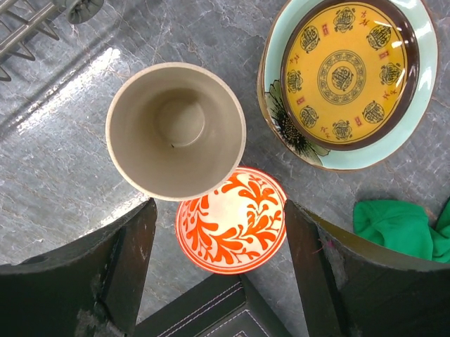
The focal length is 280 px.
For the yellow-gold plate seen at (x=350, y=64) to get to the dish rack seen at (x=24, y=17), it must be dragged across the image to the left.
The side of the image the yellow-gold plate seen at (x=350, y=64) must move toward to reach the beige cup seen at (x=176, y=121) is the left.
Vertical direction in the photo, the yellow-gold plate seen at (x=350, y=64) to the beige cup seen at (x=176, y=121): down.
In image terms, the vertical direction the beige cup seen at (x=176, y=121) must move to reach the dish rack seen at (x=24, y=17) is up.
